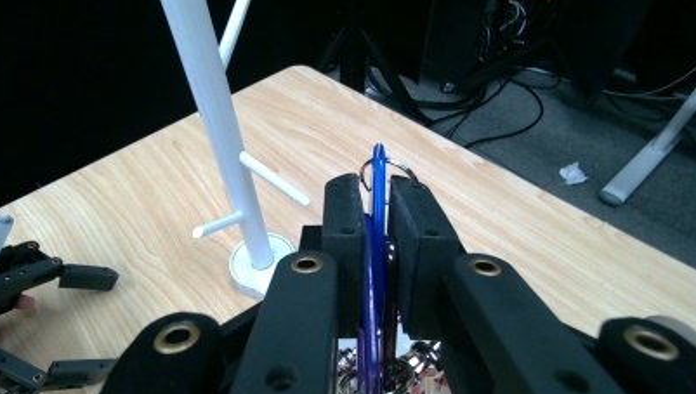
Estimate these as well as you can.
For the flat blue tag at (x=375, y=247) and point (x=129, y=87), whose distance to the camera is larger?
point (x=129, y=87)
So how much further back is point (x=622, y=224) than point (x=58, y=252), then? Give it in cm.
about 82.2 centimetres
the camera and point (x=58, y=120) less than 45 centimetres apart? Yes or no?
no
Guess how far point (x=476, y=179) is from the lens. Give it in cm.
about 40.8 centimetres
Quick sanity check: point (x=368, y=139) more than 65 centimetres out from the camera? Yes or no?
no
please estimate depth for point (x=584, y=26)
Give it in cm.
about 140.4 centimetres
